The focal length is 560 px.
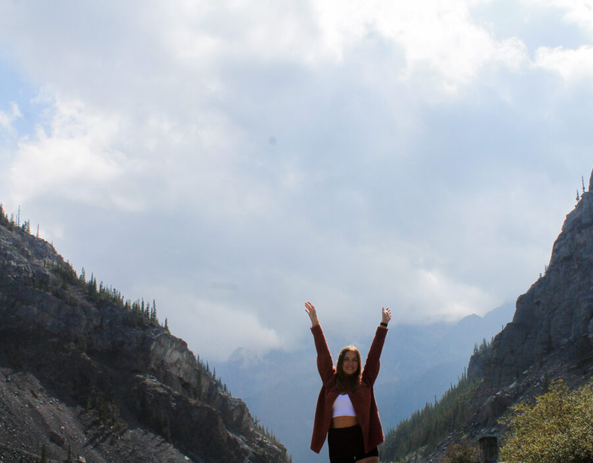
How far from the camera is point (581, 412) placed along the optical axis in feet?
85.7

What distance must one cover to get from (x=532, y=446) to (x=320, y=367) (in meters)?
23.0

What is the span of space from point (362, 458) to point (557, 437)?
72.1 ft

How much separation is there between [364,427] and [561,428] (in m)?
23.4

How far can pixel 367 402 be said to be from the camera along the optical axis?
8244mm

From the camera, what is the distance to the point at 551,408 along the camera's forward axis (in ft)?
96.8

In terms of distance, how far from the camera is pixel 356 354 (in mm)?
8625

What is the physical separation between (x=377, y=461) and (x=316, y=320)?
226 centimetres

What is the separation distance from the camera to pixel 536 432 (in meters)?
28.6

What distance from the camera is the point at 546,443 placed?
26085mm

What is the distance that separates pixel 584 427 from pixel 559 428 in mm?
1879

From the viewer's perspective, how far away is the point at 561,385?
3240cm

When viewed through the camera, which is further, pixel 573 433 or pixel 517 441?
pixel 517 441

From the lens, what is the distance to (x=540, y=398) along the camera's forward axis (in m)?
30.9

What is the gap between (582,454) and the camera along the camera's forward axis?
82.2 ft

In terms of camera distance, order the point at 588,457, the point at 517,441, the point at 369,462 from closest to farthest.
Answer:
1. the point at 369,462
2. the point at 588,457
3. the point at 517,441

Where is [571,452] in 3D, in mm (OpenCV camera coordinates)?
(12723, 10273, 25359)

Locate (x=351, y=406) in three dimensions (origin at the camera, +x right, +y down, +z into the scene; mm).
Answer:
(818, 2609, 8242)

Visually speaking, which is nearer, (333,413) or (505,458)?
(333,413)

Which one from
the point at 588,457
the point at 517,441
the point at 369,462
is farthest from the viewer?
the point at 517,441

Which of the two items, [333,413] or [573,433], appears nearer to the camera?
[333,413]

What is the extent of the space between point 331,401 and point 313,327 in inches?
48.0

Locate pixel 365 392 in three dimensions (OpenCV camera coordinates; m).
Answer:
(1.04, 2.42, 8.28)
